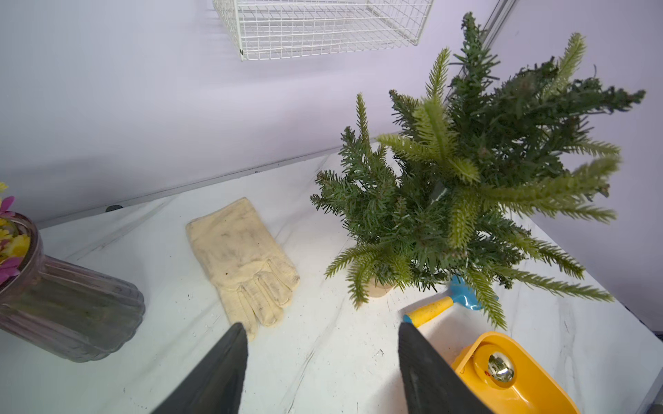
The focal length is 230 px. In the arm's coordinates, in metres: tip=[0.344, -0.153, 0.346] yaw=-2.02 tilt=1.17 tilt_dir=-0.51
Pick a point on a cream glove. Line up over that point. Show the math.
Cream glove: at (249, 269)
Going straight down, the gripper lands at: (296, 391)
Offset right in the picture ≈ -0.100 m
Offset up in the picture ≈ 0.167 m
Picture right, in the arm's axes = (cos(yaw), sin(yaw)) = (cos(-2.02), sin(-2.02)) = (-0.434, -0.901)
Picture up, in the arm's axes = (-sin(yaw), cos(yaw)) = (0.901, -0.434)
Move = offset right × picture right + offset up × picture up = -0.100 × (-0.434, -0.901) + 0.167 × (0.901, -0.434) = (0.194, 0.018) m
Target = tip + move = (0.344, -0.153) + (0.194, 0.018) = (0.538, -0.135) m
Length of the move = √(0.194² + 0.018²) = 0.195 m
Lined up to begin with (within 0.02 m)? 0.195 ≥ 0.02, so no
